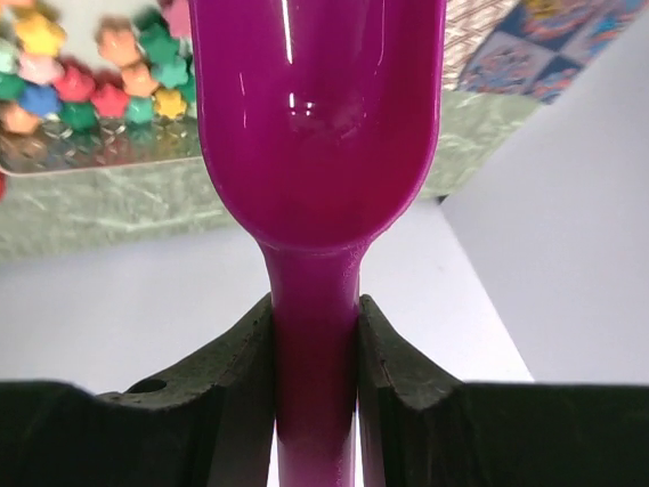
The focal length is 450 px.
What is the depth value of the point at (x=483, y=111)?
About 0.525 meters.

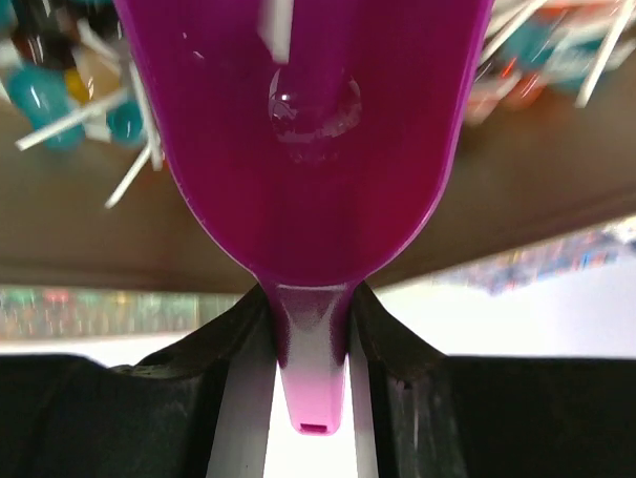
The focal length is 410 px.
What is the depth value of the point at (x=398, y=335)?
About 0.089 meters.

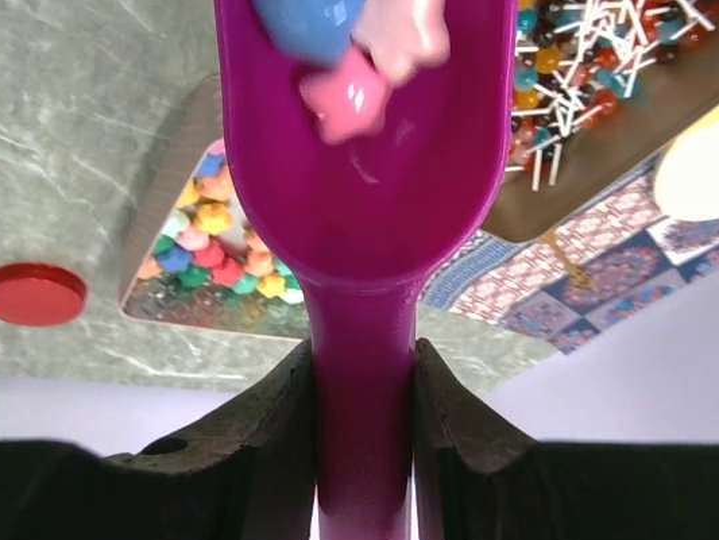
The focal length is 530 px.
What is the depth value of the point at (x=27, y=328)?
About 0.426 meters.

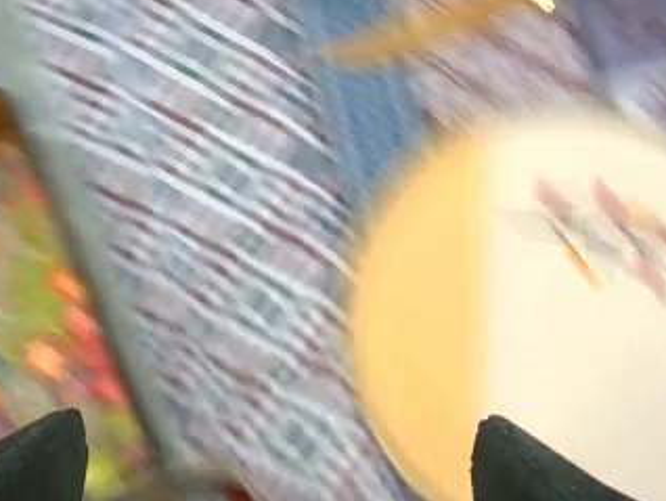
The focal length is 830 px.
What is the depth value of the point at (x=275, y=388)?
About 0.365 meters.

